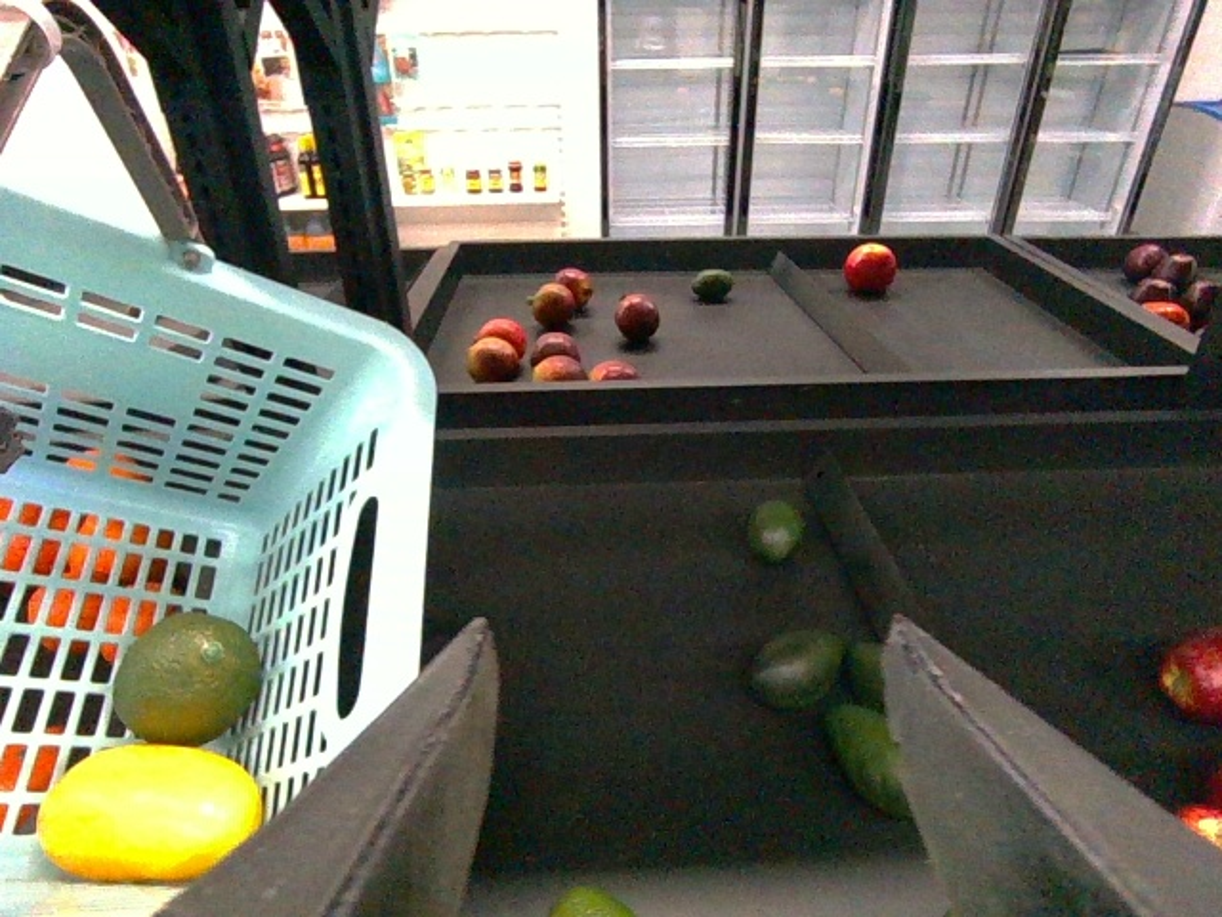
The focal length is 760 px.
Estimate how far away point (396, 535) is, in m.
0.345
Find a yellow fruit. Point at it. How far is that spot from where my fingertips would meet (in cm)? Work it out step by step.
Where the fingertips would meet: pixel (671, 638), depth ≈ 10.0 cm
Yellow fruit: pixel (142, 812), depth ≈ 33.3 cm
Forward = object depth - fingertip depth = 33.3 - 10.0 = 23.3 cm
Right of the fingertips ≈ -21.6 cm
Down from the fingertips ≈ 13.0 cm
Straight-line distance = √(forward² + right² + down²) = √(23.3² + (-21.6)² + 13.0²) = 34.3 cm
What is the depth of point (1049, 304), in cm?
131.0
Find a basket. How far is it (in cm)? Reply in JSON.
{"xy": [235, 425], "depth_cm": 44.1}
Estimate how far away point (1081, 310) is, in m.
1.227
